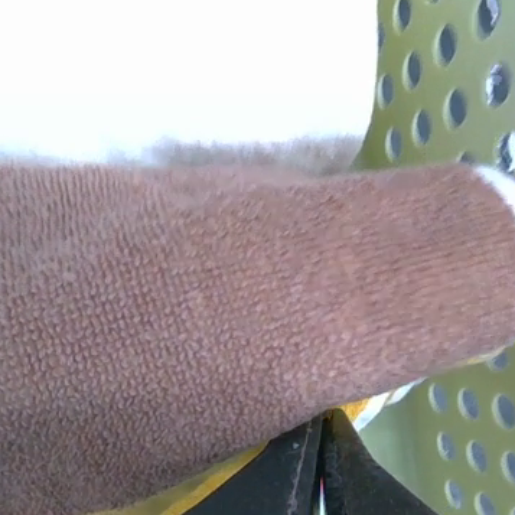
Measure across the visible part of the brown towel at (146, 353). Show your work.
Actual span ≈ 5.9 cm
Opposite edges: (146, 169), (146, 495)
Span in pixels = 495 - 169 = 326 px
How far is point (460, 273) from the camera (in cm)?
12.0
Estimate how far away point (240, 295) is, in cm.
11.0
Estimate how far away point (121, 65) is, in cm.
11.8
